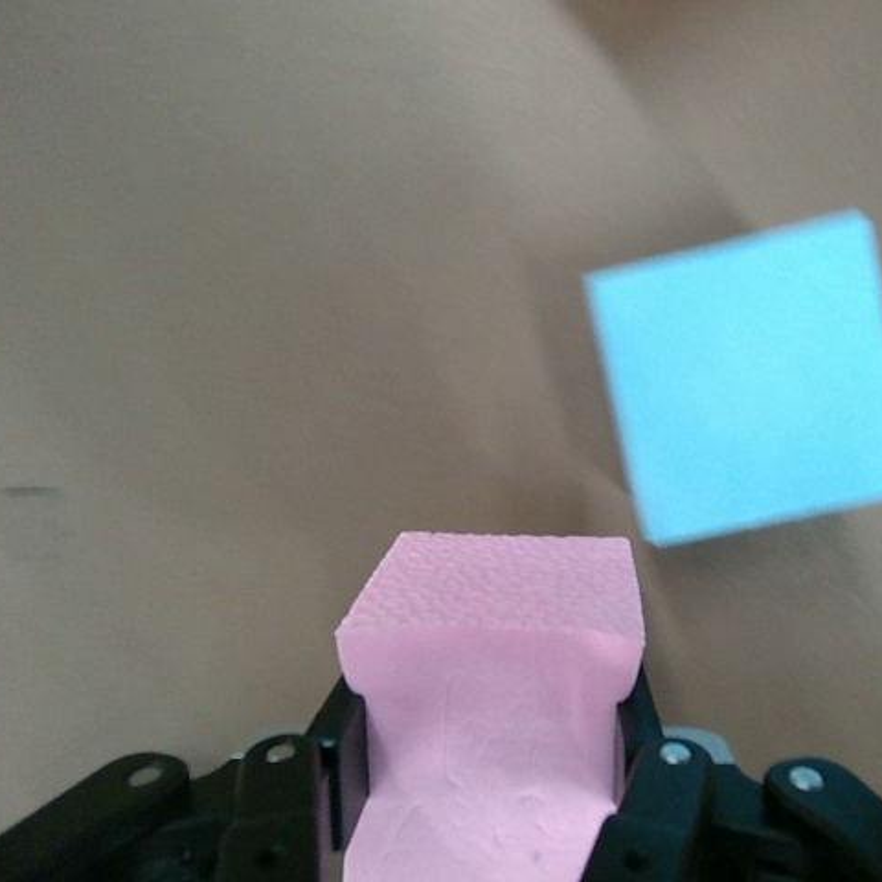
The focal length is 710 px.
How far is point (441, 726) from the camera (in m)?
0.138
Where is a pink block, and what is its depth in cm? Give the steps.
Position in the image: (491, 647)
Edge pixels: (368, 707), (614, 707)
Size in the image = 614 - 368 = 246 px
Physical size ≈ 4.7 cm
Depth = focal length × physical size / size in the image = 710 × 4.7 / 246 = 13.6 cm
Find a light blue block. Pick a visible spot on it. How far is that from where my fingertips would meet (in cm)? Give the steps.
Where the fingertips would meet: pixel (495, 718), depth ≈ 16.4 cm
Light blue block: pixel (748, 353), depth ≈ 14.9 cm
Ahead = object depth - fingertip depth = 14.9 - 16.4 = -1.5 cm
Right of the fingertips ≈ 5.4 cm
Down from the fingertips ≈ -8.2 cm
Distance = √(ahead² + right² + down²) = √((-1.5)² + 5.4² + (-8.2)²) = 9.9 cm
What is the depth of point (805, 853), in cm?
9.8
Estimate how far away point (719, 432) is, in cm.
15.1
